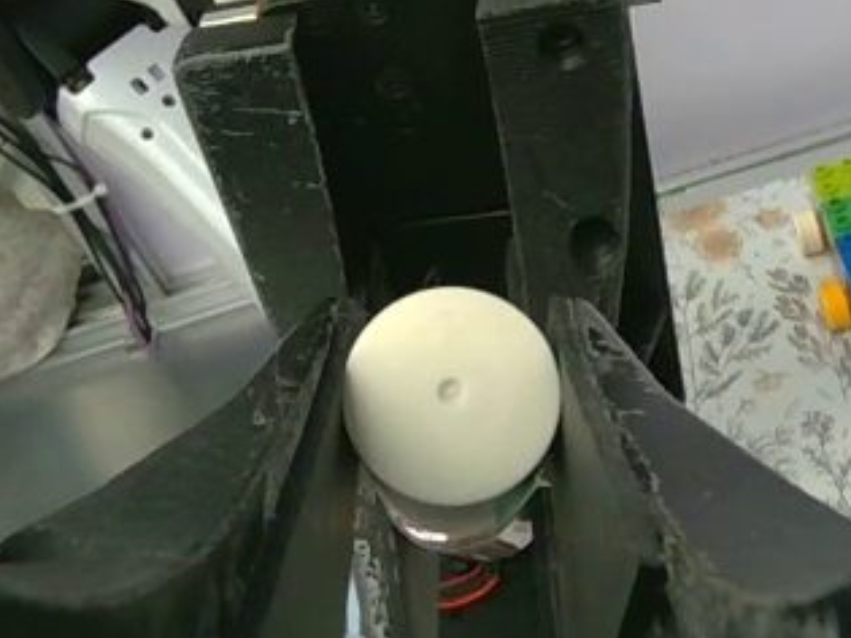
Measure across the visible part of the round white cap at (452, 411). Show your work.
Actual size ≈ 2.3 cm
Edges: (452, 287), (452, 506)
Size in the image = 506 − 287 = 219 px
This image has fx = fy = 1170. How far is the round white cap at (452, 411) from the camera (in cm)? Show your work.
Depth = focal length × actual size / size in the image = 1170 × 2.3 / 219 = 12.3 cm
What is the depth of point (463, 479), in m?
0.119
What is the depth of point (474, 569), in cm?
60.7
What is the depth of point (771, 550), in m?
0.072
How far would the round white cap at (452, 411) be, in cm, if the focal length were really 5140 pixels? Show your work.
Depth = focal length × actual size / size in the image = 5140 × 2.3 / 219 = 54.0 cm
